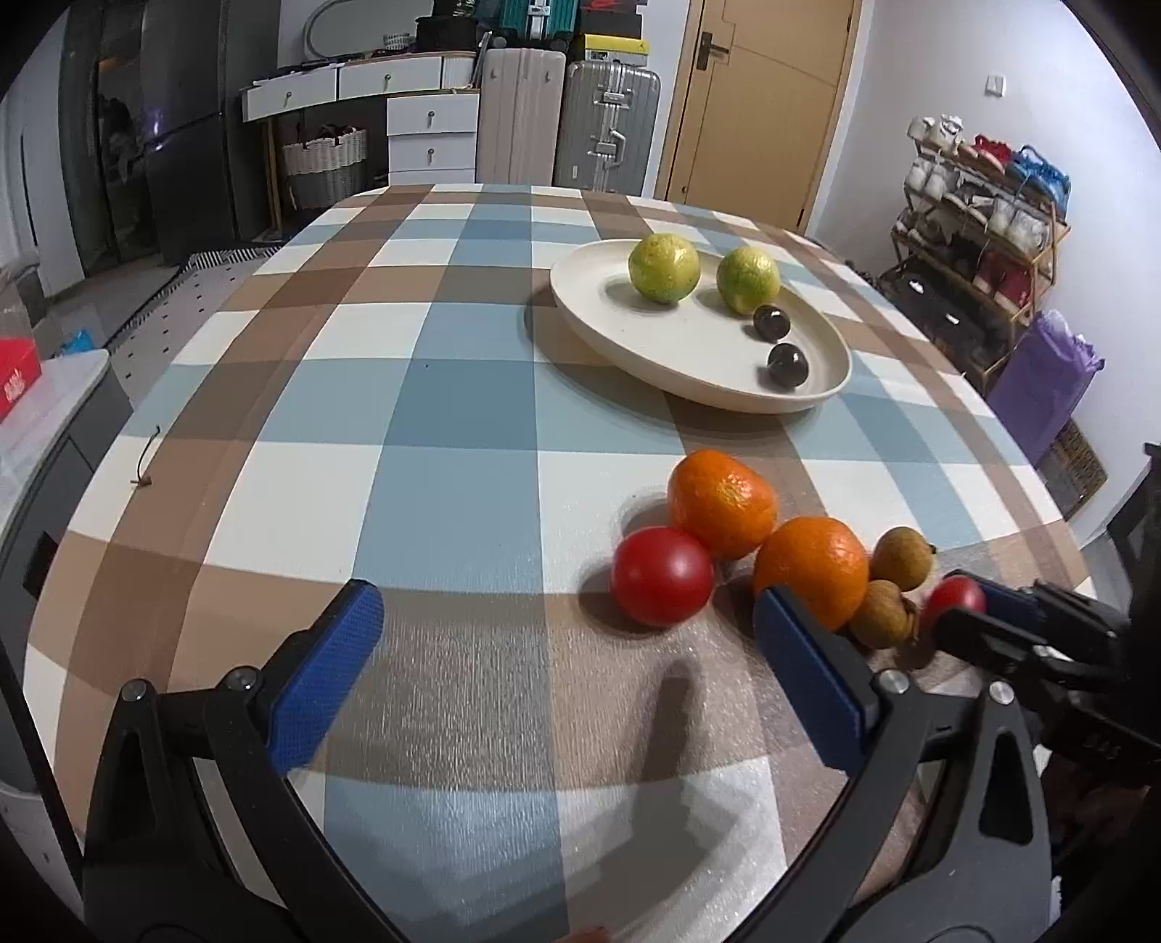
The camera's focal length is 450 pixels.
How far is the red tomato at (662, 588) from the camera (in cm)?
13.4
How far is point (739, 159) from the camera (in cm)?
183.5
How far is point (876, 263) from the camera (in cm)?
167.4
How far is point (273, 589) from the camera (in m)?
0.124
